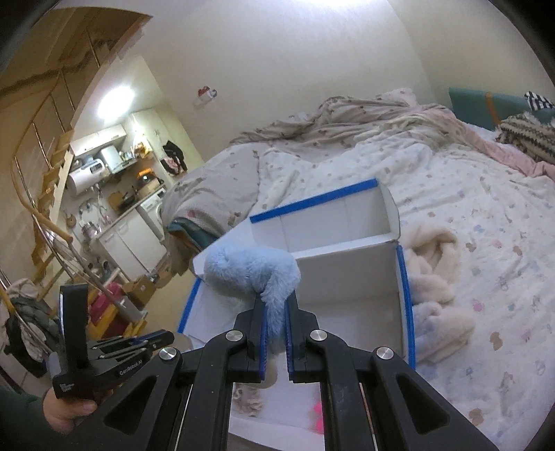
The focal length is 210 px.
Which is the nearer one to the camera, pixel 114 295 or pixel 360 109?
pixel 360 109

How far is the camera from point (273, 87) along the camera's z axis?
4.297 feet

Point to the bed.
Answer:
[486, 222]

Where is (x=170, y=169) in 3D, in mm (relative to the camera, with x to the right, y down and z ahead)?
(-1641, -1116, 2911)

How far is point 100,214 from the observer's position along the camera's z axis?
7.267ft

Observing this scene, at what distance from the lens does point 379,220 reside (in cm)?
41.6

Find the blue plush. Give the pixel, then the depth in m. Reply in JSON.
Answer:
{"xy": [250, 274], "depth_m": 0.120}

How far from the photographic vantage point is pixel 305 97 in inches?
51.65

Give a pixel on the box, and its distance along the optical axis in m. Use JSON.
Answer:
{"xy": [347, 274], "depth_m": 0.279}

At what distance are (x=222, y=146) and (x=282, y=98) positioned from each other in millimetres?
650

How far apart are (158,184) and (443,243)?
339.2 centimetres

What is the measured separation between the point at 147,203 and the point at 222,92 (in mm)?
1921

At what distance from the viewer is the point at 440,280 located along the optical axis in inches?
9.54

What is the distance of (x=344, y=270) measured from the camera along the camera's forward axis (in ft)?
0.898

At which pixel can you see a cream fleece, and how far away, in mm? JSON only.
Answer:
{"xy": [437, 284], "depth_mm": 240}

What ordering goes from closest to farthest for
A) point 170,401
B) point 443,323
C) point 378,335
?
point 170,401 → point 443,323 → point 378,335

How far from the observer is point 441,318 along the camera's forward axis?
197 millimetres

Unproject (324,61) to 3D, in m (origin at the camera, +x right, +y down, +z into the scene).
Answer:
(0.352, -1.305, 1.114)

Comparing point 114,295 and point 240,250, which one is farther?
point 114,295

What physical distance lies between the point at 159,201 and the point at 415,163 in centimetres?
307.5

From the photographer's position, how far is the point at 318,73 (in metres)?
1.184
